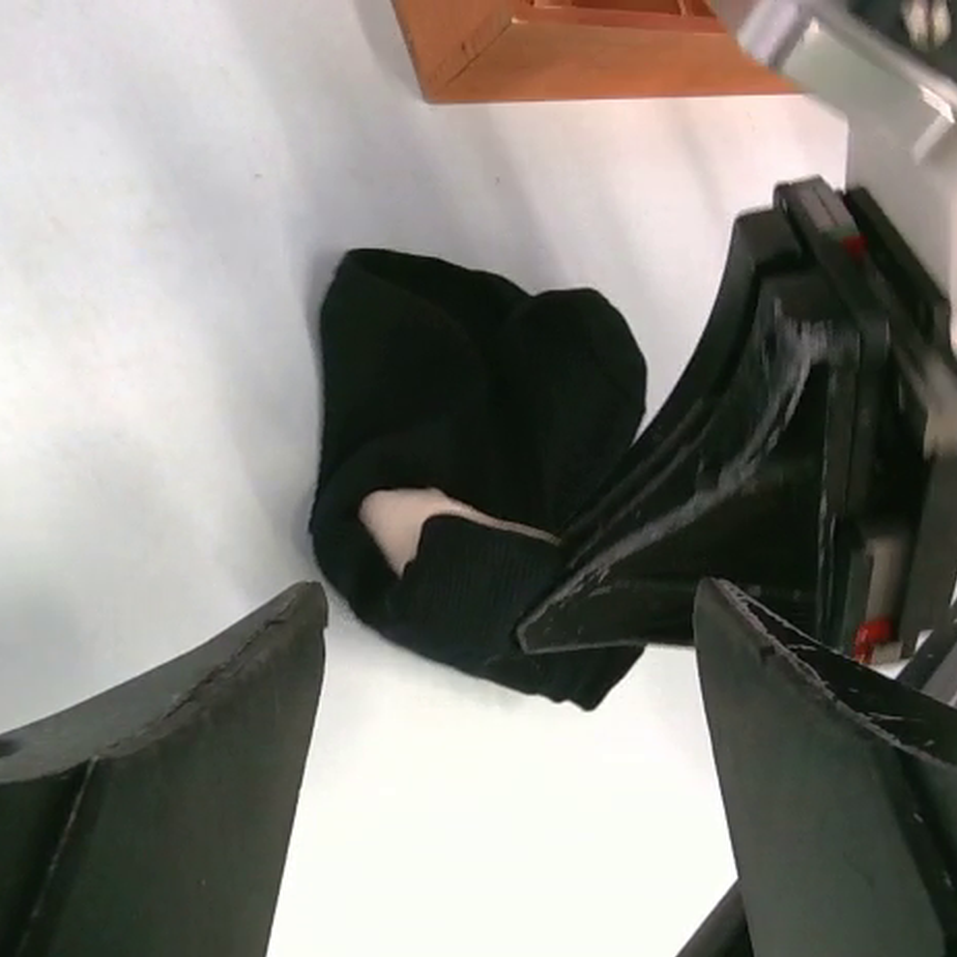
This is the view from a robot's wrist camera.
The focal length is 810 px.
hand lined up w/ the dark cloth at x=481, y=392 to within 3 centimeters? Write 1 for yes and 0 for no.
0
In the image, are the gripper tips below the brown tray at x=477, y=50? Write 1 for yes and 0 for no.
1.
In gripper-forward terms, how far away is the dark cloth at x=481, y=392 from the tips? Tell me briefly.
About 10.8 centimeters.
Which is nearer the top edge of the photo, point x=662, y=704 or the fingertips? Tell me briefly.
The fingertips are nearer the top of the photo than point x=662, y=704.
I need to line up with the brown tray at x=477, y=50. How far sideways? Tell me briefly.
From here, 1.0 centimeters to the left.
